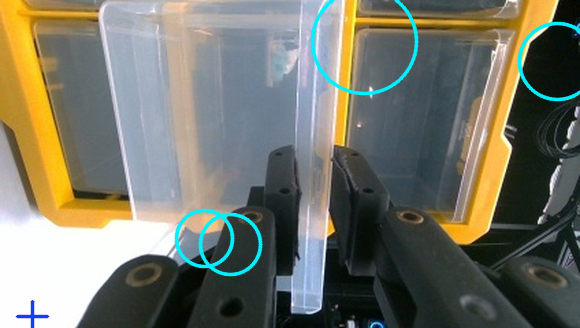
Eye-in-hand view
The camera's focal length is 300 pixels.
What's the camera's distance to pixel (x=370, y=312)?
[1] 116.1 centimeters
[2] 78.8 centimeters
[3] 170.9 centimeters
1
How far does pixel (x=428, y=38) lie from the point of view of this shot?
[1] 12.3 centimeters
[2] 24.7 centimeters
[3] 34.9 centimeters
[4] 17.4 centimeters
4
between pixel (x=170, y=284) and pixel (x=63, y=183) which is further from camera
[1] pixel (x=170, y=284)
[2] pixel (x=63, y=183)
2
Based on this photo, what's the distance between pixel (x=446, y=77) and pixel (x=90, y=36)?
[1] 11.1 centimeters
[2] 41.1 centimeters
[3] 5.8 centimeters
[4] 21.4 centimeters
4
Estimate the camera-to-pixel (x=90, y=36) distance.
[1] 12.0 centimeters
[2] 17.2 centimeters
2
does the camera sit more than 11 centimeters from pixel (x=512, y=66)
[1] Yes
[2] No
1
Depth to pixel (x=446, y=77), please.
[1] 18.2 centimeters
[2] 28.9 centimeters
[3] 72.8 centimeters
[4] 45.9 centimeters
1
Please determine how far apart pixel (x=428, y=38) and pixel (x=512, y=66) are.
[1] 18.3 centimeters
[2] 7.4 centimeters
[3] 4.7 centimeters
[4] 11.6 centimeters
3
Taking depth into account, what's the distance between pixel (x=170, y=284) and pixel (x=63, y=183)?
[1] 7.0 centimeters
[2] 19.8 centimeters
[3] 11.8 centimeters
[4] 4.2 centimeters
2
